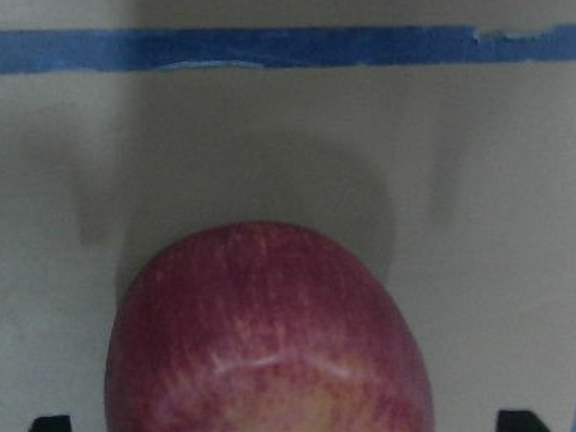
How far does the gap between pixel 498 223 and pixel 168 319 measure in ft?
0.350

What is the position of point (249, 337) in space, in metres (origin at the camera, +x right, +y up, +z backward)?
(-0.008, -0.024, -0.139)

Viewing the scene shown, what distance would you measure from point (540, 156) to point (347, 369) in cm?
9.9

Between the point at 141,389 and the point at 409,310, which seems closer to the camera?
the point at 141,389

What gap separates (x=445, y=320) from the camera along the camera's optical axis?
0.218m

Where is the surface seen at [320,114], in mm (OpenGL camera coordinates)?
(8, 26, -179)

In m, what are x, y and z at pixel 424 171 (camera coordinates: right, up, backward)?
(0.037, 0.012, -0.194)

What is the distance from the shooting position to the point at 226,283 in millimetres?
152

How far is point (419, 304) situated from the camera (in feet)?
0.698

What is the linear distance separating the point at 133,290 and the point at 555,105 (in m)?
0.125

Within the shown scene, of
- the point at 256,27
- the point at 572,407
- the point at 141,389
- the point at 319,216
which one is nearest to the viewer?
the point at 141,389

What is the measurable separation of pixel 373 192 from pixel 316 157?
2.0 cm

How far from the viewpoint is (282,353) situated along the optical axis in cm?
13.7

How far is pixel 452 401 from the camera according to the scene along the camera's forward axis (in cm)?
23.2

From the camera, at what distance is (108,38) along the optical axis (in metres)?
0.156

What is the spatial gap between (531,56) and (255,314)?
106mm

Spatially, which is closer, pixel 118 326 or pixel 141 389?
pixel 141 389

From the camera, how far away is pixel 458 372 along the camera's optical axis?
228mm

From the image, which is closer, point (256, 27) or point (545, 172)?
point (256, 27)

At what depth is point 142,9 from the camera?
0.509ft

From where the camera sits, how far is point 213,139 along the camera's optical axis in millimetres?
173

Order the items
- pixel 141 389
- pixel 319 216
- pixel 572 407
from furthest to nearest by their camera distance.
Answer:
pixel 572 407, pixel 319 216, pixel 141 389
